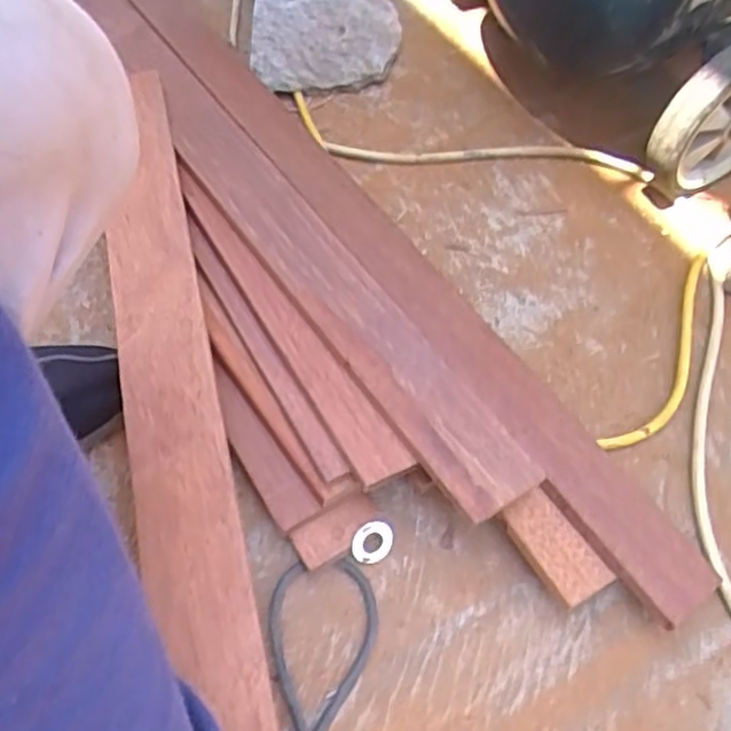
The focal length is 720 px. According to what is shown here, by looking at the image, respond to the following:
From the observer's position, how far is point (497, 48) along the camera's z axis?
86.8 cm

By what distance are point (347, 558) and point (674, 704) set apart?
0.234 m

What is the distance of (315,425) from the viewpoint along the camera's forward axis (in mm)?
513

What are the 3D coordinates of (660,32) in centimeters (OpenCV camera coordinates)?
(23.7, -26.7, 57.7)

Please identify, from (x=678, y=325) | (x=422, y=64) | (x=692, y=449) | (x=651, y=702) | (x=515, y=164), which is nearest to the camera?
(x=651, y=702)

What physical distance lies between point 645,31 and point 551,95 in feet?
0.613

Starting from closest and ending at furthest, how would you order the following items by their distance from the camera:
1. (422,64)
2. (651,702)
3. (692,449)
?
(651,702)
(692,449)
(422,64)

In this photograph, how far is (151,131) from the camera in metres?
0.626

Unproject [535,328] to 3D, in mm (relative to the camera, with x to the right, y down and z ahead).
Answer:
(147, -32, 620)

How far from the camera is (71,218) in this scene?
265mm

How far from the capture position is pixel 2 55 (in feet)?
0.724

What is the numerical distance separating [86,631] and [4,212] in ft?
0.472

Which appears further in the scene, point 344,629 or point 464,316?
point 464,316

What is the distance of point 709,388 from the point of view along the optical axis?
1.913ft

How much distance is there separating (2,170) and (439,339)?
1.214 ft

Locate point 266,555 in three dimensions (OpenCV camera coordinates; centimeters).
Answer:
(-7.2, 13.9, 52.6)

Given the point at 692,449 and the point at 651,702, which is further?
the point at 692,449

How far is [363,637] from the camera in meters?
0.495

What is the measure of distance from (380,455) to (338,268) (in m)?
0.160

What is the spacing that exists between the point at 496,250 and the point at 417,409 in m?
0.228

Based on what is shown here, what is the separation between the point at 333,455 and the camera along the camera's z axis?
505 mm

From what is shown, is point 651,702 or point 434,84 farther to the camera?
point 434,84

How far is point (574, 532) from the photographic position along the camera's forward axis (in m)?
0.500
